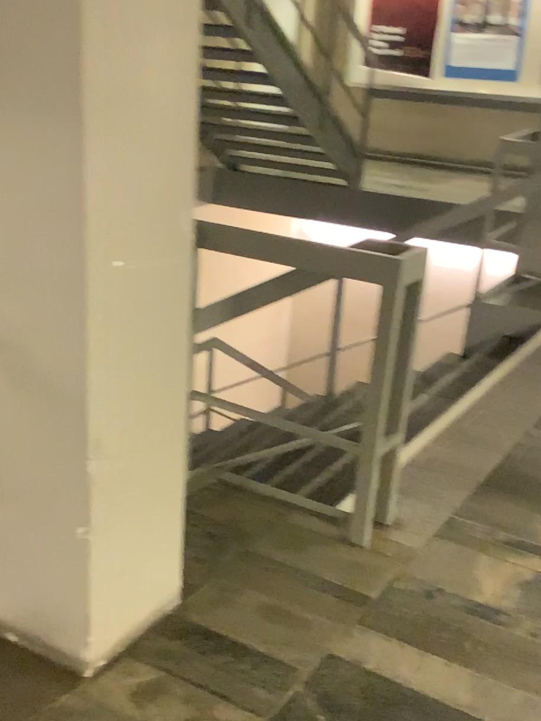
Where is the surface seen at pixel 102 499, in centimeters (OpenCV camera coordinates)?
(-39, 32, 217)

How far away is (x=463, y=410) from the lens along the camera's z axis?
3986 mm

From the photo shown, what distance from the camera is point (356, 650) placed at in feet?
7.83

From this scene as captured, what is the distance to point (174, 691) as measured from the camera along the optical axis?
219cm

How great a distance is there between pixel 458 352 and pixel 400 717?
9.54ft

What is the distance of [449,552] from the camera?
9.48 ft

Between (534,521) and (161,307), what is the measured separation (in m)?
1.58

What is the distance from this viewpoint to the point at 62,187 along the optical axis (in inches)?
71.4

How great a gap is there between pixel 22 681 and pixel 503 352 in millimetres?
3244

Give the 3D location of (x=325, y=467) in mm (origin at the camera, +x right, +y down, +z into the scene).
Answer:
(209, 410, 3596)

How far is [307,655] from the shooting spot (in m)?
2.35

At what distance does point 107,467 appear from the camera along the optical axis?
2163mm

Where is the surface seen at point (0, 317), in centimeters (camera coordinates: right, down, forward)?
(-56, -9, 194)

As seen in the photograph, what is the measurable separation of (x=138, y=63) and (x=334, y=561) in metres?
1.52

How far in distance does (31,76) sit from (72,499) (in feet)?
2.87

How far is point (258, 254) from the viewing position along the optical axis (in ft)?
9.09

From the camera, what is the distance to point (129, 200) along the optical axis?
2019 mm

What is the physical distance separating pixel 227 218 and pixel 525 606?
1.38 m
